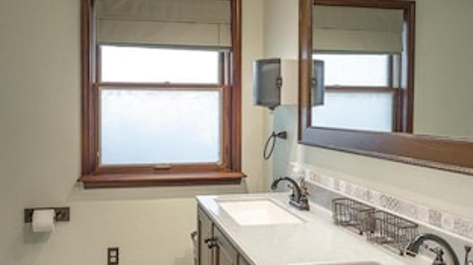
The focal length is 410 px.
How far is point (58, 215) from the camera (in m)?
2.738
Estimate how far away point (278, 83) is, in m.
2.438
